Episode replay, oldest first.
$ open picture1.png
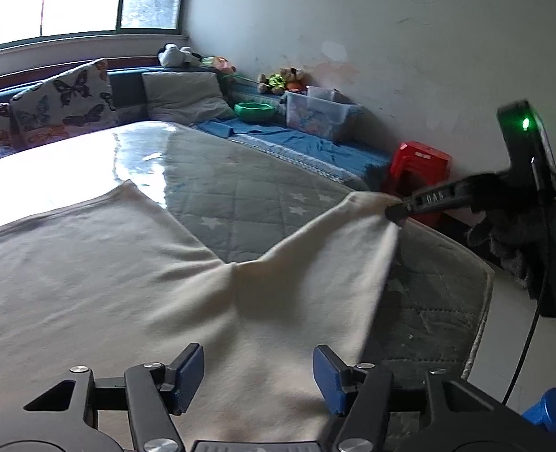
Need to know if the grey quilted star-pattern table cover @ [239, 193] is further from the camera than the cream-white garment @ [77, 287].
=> yes
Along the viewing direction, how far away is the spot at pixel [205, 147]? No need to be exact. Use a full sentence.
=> Looking through the camera, the spot at pixel [205, 147] is about 543 mm away.
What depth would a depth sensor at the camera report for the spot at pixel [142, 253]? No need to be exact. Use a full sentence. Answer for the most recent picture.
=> From where the picture was taken, the spot at pixel [142, 253] is about 255 mm away.
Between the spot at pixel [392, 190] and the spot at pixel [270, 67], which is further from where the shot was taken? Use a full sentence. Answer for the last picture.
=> Comparing the spot at pixel [392, 190] and the spot at pixel [270, 67], the more distant object is the spot at pixel [270, 67].
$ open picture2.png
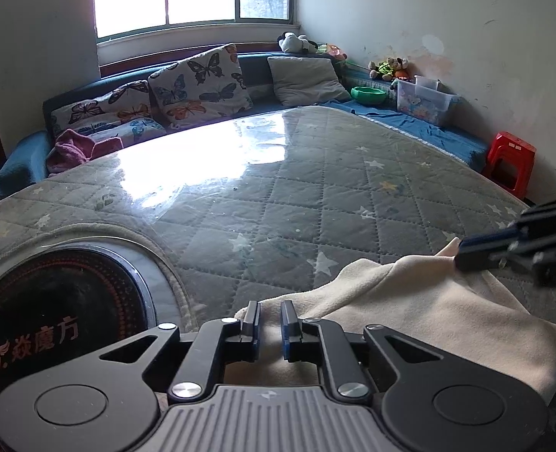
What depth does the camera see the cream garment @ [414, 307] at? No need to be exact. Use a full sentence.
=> The camera is separated from the cream garment @ [414, 307] by 169 mm.
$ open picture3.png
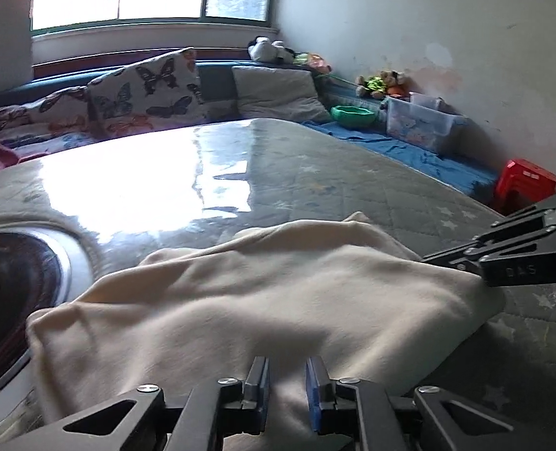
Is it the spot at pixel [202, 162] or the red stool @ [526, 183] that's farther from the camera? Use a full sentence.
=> Out of the spot at pixel [202, 162] and the red stool @ [526, 183], the one further from the camera is the red stool @ [526, 183].
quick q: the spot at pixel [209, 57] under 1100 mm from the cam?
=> no
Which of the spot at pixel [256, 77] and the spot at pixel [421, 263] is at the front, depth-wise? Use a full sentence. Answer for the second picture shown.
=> Of the spot at pixel [256, 77] and the spot at pixel [421, 263], the camera is closer to the spot at pixel [421, 263].
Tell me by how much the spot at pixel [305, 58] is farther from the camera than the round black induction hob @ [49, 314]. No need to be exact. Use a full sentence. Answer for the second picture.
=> The camera's distance to the spot at pixel [305, 58] is greater than its distance to the round black induction hob @ [49, 314] by 1767 mm.
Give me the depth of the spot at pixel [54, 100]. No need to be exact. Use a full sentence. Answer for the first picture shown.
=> Looking through the camera, the spot at pixel [54, 100] is about 1432 mm away.
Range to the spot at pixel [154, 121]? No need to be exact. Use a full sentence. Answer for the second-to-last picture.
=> Seen from the camera, the spot at pixel [154, 121] lies at a depth of 1473 mm.
